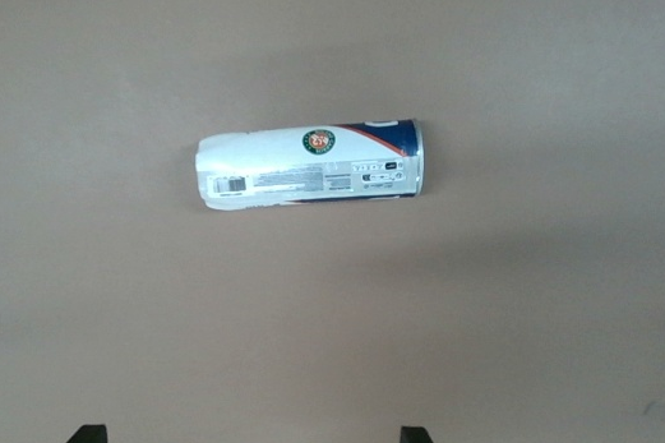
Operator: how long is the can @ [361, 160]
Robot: 208 millimeters
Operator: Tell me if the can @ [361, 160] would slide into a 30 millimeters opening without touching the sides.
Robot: no
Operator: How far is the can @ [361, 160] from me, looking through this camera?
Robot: 450 millimeters
